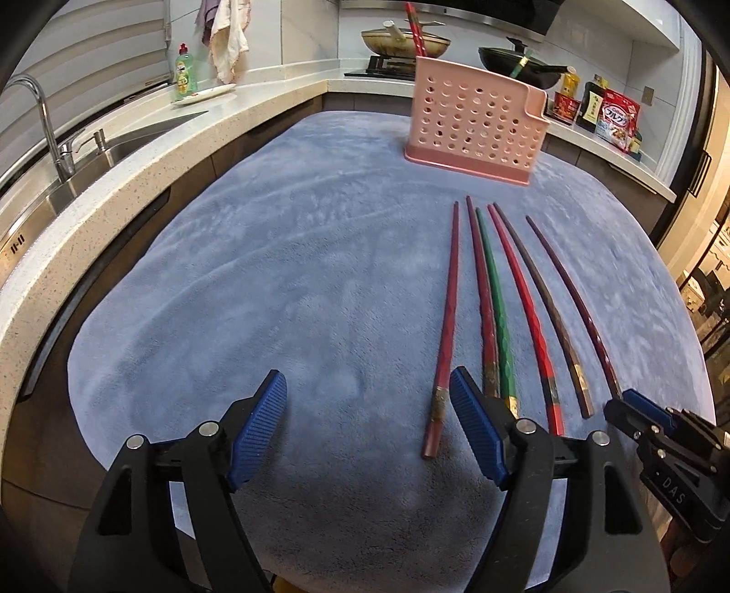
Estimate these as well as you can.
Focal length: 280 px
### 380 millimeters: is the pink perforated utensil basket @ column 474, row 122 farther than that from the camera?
No.

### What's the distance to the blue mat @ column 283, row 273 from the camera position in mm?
195 millimeters.

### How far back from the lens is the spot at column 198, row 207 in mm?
249 millimeters.

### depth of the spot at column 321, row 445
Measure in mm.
125 millimeters.

